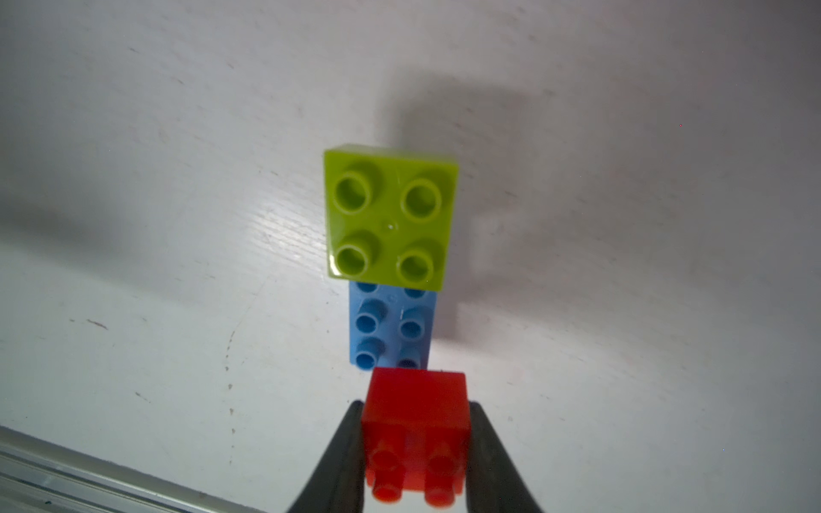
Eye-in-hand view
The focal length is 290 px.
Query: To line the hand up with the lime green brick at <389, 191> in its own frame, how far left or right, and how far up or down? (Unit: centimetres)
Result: left 0.5 cm and up 7.0 cm
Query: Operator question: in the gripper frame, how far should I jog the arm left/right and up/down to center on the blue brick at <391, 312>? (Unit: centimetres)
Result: left 0.6 cm and up 2.8 cm
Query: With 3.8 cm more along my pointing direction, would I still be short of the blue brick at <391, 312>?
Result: no
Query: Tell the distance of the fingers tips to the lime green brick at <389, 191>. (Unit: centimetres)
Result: 7.0 cm
